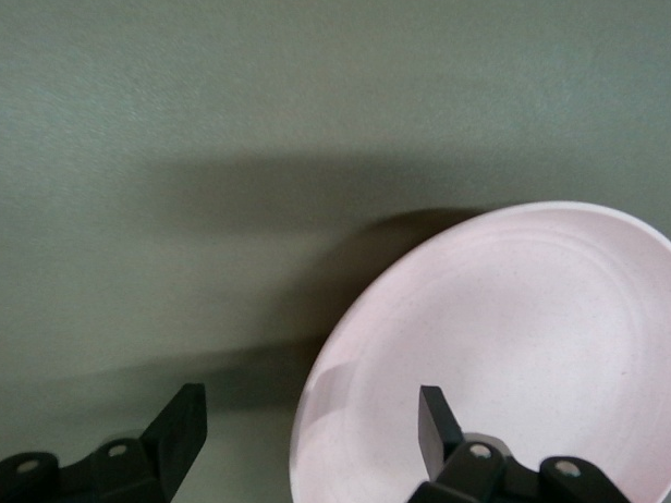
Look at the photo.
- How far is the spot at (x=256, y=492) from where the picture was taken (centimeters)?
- Approximately 18.9cm.
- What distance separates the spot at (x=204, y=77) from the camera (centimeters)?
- Maybe 14.9cm.
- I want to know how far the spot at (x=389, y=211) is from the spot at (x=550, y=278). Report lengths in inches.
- Close to 3.3in.
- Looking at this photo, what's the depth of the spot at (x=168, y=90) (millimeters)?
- Close to 148mm.
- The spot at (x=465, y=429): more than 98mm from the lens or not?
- Yes
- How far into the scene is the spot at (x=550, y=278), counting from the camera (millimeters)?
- Approximately 192mm.
